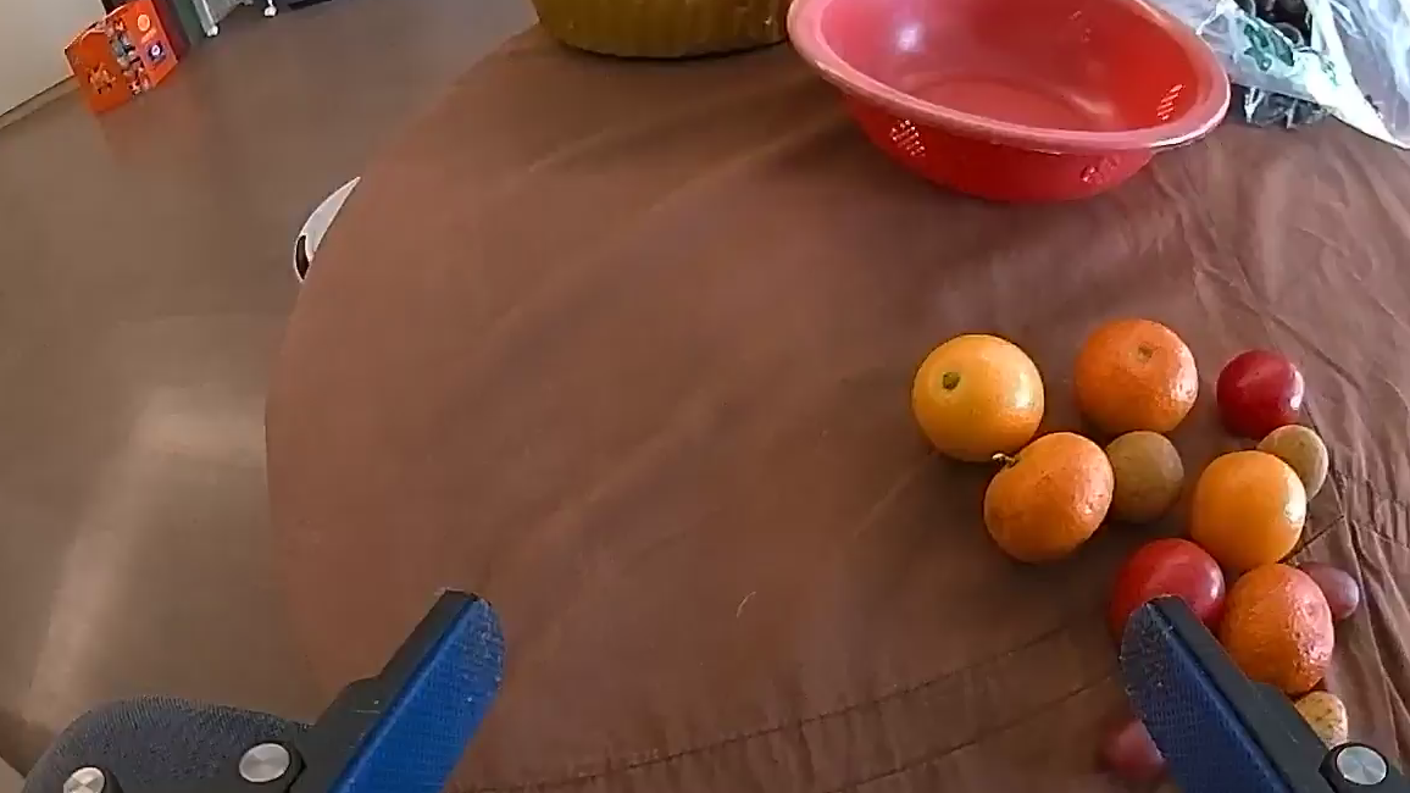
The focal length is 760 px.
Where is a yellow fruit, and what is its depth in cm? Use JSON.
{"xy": [980, 391], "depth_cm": 20.3}
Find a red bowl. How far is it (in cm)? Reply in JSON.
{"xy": [1000, 76], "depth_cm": 36.8}
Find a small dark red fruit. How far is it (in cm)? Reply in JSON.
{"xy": [1258, 391], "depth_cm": 21.6}
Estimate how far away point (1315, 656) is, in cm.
15.6
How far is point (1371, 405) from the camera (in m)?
0.236
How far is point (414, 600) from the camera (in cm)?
19.6
